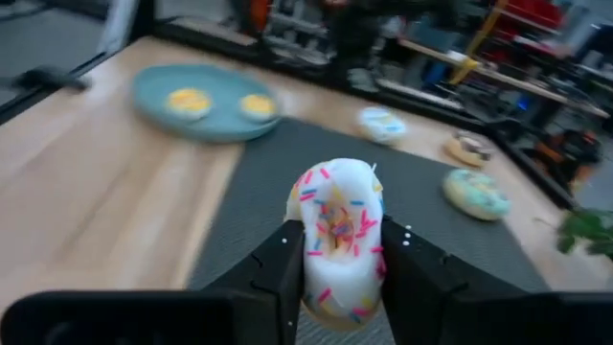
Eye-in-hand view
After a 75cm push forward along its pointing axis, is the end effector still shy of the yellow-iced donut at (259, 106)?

no

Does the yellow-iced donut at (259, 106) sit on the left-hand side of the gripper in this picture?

yes

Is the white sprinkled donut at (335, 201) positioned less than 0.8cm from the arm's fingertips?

no

